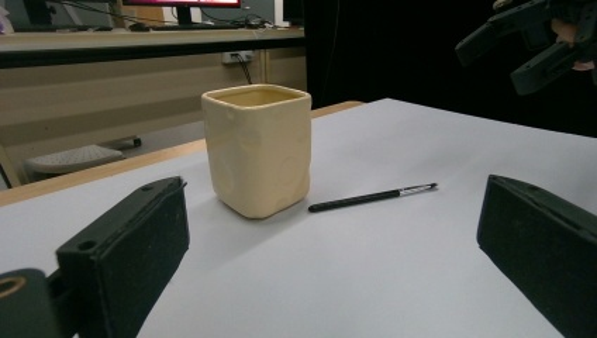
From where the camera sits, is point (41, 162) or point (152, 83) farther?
point (41, 162)

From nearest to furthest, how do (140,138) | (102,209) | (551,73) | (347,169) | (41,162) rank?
(551,73)
(102,209)
(347,169)
(41,162)
(140,138)

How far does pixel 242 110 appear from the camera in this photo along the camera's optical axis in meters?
0.235

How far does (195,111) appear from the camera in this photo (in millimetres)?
1544

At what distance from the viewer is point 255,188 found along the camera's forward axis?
268 millimetres

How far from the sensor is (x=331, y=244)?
10.19 inches

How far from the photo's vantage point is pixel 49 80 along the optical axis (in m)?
1.115

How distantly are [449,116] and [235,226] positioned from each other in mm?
499

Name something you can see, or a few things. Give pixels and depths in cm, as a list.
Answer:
- cup (258, 159): 25.5 cm

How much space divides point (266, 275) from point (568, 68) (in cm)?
28.2

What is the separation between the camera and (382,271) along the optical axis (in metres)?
0.231

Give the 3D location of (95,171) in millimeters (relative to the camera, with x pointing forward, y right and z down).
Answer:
(424, -285, 3)

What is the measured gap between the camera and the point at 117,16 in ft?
5.333

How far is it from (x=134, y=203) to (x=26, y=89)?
4.601 feet

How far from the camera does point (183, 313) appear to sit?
19.8 centimetres

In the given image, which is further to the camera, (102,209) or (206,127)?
(102,209)

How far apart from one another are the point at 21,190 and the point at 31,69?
996 mm

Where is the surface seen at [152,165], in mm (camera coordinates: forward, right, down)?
(401, -193, -5)
